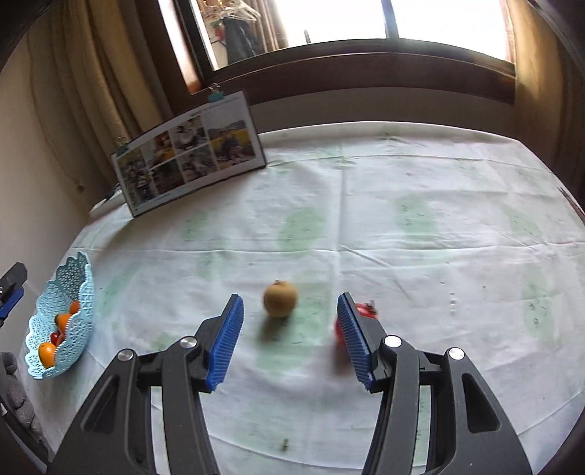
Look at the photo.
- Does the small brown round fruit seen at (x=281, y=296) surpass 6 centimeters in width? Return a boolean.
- false
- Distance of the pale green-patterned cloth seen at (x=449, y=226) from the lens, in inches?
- around 7.3 inches
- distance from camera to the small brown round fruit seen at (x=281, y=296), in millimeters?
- around 160 millimeters
